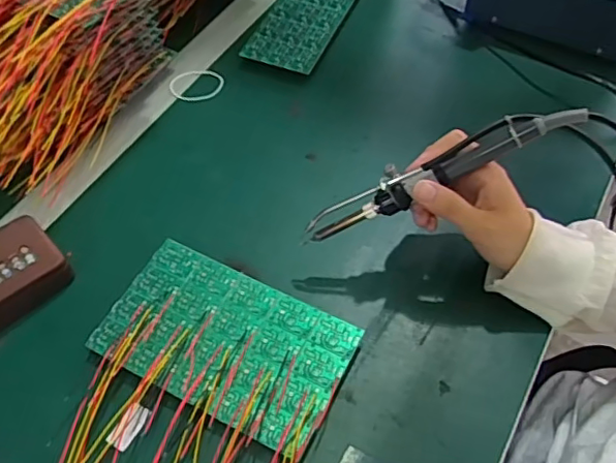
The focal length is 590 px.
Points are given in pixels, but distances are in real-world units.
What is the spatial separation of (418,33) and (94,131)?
0.346 m

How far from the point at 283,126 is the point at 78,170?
192 mm

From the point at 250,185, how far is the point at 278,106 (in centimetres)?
9.9

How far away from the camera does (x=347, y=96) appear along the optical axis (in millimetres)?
579

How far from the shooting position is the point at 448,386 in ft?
1.381

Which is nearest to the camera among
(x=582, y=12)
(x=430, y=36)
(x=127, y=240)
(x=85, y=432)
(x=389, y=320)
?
(x=85, y=432)

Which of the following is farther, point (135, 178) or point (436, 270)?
point (135, 178)

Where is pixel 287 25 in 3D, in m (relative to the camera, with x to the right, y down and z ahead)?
(-0.021, -0.219, 0.625)

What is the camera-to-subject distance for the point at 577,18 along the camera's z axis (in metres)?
0.572

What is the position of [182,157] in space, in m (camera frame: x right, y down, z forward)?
(-0.114, -0.067, 0.535)

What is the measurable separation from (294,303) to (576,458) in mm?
230

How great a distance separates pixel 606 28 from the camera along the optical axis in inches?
22.23

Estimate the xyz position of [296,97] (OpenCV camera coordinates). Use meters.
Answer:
(-0.012, -0.131, 0.575)

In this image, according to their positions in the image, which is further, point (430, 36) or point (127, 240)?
point (430, 36)

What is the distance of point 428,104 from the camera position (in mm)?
581

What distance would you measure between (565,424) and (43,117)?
0.496 m

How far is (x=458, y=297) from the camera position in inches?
17.98

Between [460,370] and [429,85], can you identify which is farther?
[429,85]

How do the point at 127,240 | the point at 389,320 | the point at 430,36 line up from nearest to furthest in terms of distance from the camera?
1. the point at 389,320
2. the point at 127,240
3. the point at 430,36

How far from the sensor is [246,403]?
0.398m

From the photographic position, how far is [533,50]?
22.92 inches

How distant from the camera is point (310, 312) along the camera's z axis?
0.435 meters

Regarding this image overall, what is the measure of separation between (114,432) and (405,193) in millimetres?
258
